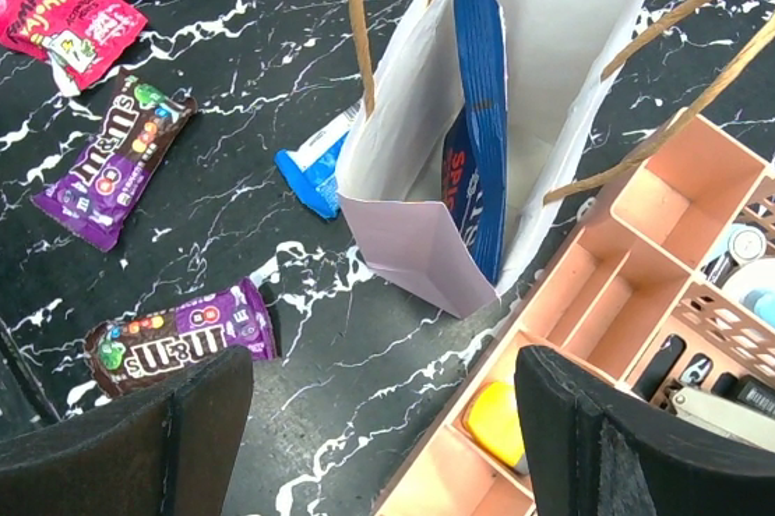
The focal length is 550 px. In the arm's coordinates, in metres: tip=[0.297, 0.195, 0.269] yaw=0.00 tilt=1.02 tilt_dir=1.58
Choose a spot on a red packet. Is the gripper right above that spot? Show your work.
Red packet: pixel (48, 9)
Going straight down, the gripper lands at: (398, 362)
Error right in the image ≈ -0.260 m
Error up in the image ≈ 0.260 m
Image right, in the arm's axes = (cos(yaw), sin(yaw)) = (cos(0.00), sin(0.00)) = (1.000, 0.000)
Image up, in the arm's axes = (-sin(yaw), cos(yaw)) = (0.000, 1.000)
Move = error right × image right + error up × image up = -0.260 × (1.000, 0.000) + 0.260 × (0.000, 1.000) = (-0.260, 0.260) m
New position = tip + move = (0.297, 0.195) + (-0.260, 0.260) = (0.037, 0.455) m
Length of the move = √((-0.260)² + 0.260²) = 0.368 m
Lined up (within 0.02 m)? 0.368 ≥ 0.02, so no
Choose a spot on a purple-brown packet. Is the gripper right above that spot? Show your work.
Purple-brown packet: pixel (92, 200)
Going straight down, the gripper lands at: (398, 362)
Error right in the image ≈ -0.217 m
Error up in the image ≈ 0.114 m
Image right, in the arm's axes = (cos(yaw), sin(yaw)) = (cos(0.00), sin(0.00)) = (1.000, 0.000)
Image up, in the arm's axes = (-sin(yaw), cos(yaw)) = (0.000, 1.000)
Move = error right × image right + error up × image up = -0.217 × (1.000, 0.000) + 0.114 × (0.000, 1.000) = (-0.217, 0.114) m
New position = tip + move = (0.297, 0.195) + (-0.217, 0.114) = (0.080, 0.309) m
Length of the move = √((-0.217)² + 0.114²) = 0.245 m
Lined up (within 0.02 m)? 0.245 ≥ 0.02, so no
